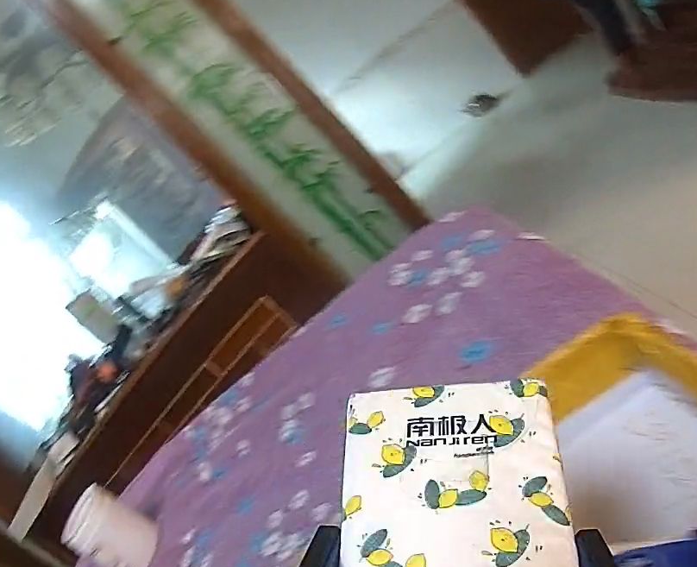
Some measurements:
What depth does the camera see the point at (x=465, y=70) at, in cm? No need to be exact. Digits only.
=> 434
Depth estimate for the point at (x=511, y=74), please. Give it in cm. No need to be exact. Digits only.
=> 438
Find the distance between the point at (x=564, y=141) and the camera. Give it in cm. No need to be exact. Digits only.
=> 267
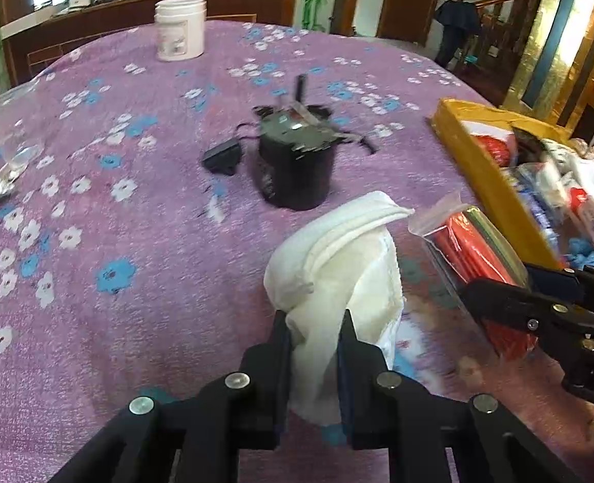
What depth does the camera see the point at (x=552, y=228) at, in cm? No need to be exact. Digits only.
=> 21
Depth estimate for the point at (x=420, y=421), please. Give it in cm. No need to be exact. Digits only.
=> 6
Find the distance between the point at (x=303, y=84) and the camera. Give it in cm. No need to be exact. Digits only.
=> 19
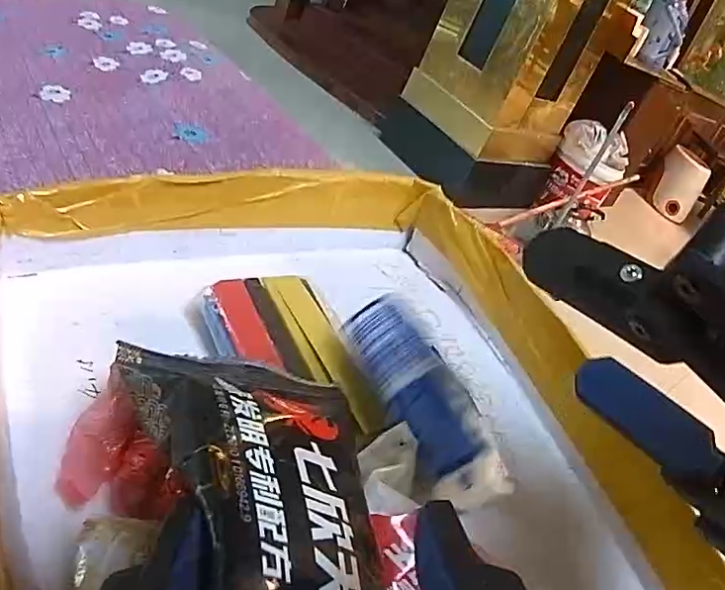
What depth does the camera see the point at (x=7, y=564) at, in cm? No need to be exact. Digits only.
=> 12
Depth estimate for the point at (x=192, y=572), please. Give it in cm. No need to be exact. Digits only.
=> 9
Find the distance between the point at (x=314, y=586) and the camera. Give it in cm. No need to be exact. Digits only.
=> 11
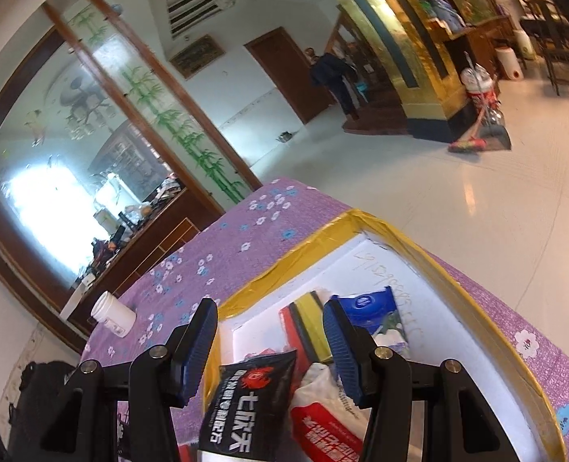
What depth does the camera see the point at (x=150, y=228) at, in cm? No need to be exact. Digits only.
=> 110
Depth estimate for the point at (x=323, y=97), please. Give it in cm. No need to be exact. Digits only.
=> 445
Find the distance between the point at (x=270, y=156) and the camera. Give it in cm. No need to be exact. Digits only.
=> 415
